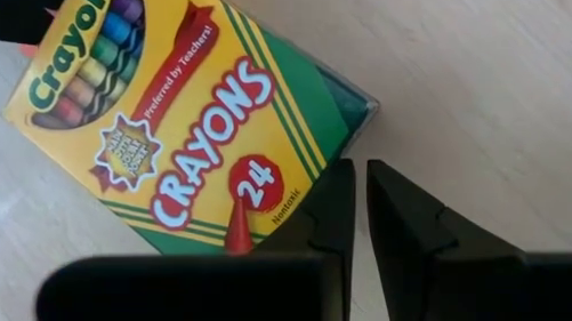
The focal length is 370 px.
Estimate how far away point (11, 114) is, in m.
0.115
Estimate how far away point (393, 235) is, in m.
0.080
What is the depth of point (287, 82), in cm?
10.0
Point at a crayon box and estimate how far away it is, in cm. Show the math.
Position in the image: (196, 121)
Edge pixels: (112, 209), (243, 14)
Apparent size = √((243 - 112)² + (209 - 14)²) = 235 px
Actual size ≈ 7.0 cm
Depth = focal length · actual size / apparent size = 370 · 7.0 / 235 = 11.0 cm
